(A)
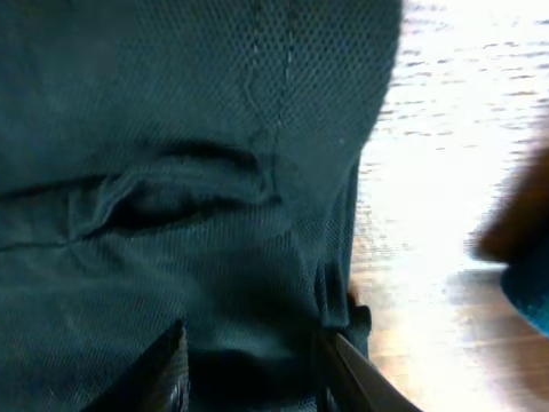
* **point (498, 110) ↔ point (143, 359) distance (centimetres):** 9
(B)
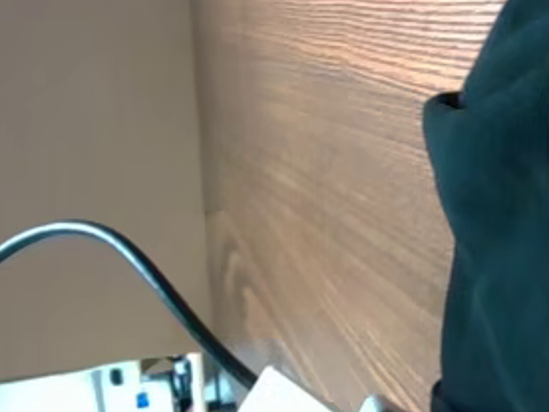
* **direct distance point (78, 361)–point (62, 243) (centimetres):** 16
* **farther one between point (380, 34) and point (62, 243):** point (62, 243)
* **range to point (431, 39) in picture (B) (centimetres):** 24
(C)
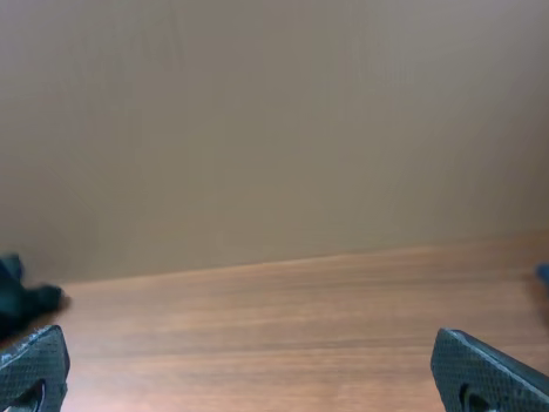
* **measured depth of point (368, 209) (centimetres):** 61
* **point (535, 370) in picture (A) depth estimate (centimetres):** 17
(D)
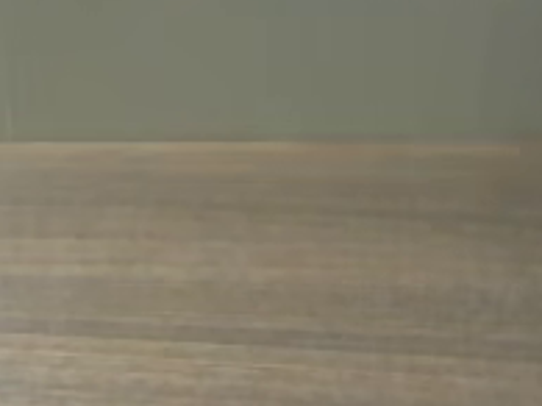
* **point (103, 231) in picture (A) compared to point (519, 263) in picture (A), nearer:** point (103, 231) in picture (A)
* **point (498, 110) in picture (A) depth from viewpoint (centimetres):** 8
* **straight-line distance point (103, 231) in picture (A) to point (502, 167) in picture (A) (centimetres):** 10
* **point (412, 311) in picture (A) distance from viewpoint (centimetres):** 13
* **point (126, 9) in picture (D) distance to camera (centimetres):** 59
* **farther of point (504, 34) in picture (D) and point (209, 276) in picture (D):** point (504, 34) in picture (D)
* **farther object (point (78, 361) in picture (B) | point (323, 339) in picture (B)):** point (78, 361) in picture (B)
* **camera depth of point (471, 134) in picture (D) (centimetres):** 62
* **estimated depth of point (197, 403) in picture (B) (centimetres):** 212
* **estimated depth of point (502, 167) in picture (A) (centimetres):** 9
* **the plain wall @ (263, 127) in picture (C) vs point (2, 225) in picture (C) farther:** point (2, 225) in picture (C)
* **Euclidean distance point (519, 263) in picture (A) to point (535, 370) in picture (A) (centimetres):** 9
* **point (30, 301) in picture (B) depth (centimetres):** 80
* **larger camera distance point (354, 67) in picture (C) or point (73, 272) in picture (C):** point (73, 272) in picture (C)
